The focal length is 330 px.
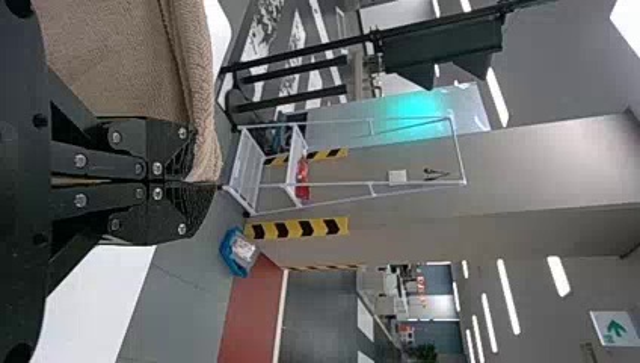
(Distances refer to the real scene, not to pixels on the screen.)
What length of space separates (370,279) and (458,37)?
5.55 metres

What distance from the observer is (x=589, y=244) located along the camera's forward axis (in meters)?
2.27

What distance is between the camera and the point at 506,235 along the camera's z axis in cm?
224.4

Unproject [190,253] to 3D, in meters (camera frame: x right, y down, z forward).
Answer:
(-0.768, 0.419, 1.873)

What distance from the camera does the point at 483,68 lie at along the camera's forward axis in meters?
2.11

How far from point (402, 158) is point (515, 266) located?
13.332 ft

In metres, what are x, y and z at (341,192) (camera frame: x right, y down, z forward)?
(0.126, 0.095, 2.451)

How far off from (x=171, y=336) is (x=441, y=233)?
176.5 cm

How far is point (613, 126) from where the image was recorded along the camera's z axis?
2118mm

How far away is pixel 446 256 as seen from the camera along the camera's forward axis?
2598 millimetres

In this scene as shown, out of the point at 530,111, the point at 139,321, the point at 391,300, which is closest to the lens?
the point at 139,321

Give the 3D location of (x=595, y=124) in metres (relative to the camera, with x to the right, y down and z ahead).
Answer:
(1.800, -0.368, 2.159)

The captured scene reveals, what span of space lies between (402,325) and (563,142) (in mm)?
12019

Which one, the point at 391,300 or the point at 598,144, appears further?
the point at 391,300

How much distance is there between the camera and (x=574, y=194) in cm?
194.8

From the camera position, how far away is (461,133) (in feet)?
7.99

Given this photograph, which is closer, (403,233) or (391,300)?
(403,233)

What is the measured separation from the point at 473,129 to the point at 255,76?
1.74m

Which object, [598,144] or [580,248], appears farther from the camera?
[580,248]

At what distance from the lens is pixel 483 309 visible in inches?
315.55

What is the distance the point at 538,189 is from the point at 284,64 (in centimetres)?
270.9

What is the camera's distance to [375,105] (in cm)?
286.4

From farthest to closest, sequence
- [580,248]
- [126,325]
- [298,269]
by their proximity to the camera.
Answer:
[298,269] → [580,248] → [126,325]
